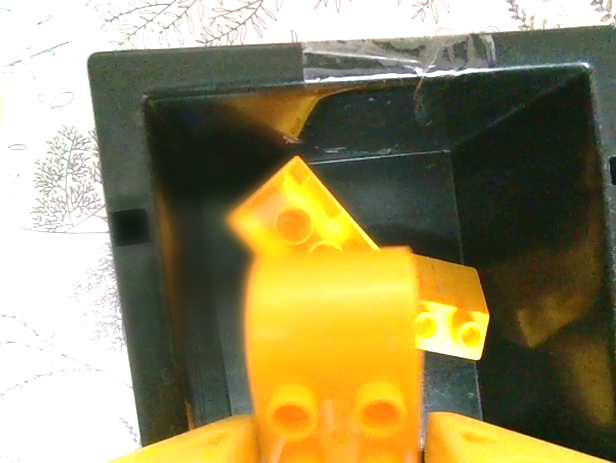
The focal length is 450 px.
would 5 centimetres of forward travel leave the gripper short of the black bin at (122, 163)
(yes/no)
No
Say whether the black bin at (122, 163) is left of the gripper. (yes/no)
Yes
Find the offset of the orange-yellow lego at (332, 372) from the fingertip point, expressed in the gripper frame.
Head 0.2 centimetres to the left, 2.1 centimetres up and 0.6 centimetres back.
